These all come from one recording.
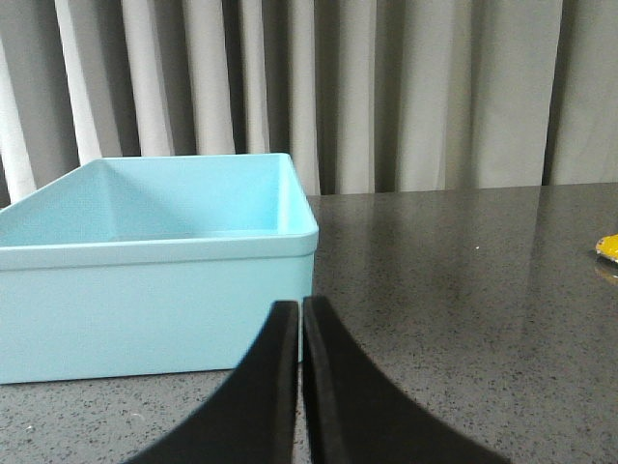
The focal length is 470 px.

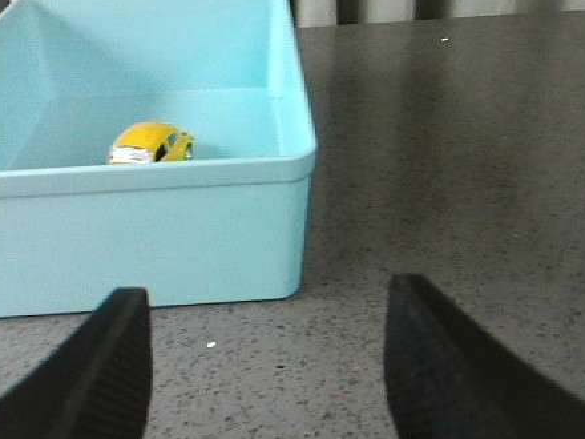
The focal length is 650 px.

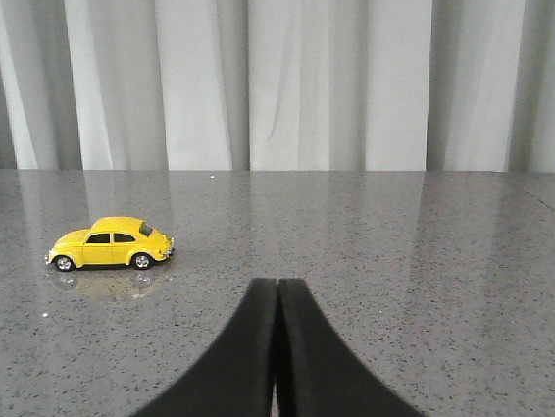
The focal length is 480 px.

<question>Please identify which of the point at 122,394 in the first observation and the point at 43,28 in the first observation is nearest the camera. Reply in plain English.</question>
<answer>Measured from the camera, the closer of the point at 122,394 in the first observation and the point at 43,28 in the first observation is the point at 122,394 in the first observation.</answer>
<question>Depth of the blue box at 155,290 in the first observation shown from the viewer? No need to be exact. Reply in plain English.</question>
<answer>From where the picture was taken, the blue box at 155,290 in the first observation shown is about 300 mm away.</answer>
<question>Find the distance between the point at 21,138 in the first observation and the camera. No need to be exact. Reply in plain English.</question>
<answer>The camera is separated from the point at 21,138 in the first observation by 689 mm.</answer>
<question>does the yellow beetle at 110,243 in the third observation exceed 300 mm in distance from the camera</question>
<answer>yes</answer>
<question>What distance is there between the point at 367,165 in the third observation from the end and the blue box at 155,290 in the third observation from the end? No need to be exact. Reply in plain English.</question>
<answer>As the crow flies, the point at 367,165 in the third observation from the end to the blue box at 155,290 in the third observation from the end is 530 mm.</answer>
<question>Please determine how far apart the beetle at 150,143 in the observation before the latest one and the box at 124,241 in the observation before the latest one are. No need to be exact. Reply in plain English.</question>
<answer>distance from the beetle at 150,143 in the observation before the latest one to the box at 124,241 in the observation before the latest one is roughly 133 mm</answer>
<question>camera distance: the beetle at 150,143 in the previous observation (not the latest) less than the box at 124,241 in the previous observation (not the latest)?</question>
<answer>no</answer>
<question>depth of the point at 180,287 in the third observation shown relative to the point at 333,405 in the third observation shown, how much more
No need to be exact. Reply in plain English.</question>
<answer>Depth-wise, the point at 180,287 in the third observation shown exceeds the point at 333,405 in the third observation shown by 345 mm.</answer>
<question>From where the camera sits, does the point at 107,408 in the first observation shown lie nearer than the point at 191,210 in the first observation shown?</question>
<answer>yes</answer>
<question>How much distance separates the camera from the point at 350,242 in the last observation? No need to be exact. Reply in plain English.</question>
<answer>The camera sees the point at 350,242 in the last observation at a depth of 498 mm.</answer>
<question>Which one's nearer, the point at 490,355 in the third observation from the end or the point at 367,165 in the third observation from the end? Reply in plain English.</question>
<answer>Looking at the point at 490,355 in the third observation from the end and the point at 367,165 in the third observation from the end, what sits nearer the lens is the point at 490,355 in the third observation from the end.</answer>
